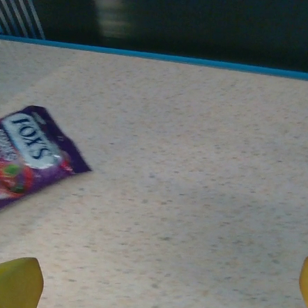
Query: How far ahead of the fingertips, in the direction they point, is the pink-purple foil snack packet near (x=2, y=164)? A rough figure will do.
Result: 18 cm
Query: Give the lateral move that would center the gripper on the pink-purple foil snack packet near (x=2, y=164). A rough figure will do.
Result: 17 cm left
